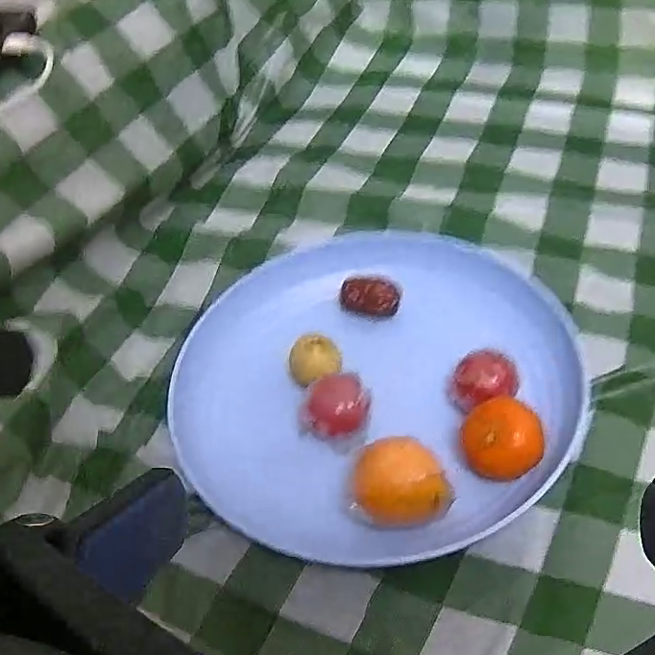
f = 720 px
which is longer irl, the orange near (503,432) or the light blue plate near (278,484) The light blue plate.
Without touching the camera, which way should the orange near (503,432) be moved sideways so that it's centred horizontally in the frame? Left.
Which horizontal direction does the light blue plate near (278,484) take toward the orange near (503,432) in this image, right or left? Right.
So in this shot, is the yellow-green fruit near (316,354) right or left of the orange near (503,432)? Left.
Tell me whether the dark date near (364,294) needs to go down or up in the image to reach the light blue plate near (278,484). Down.
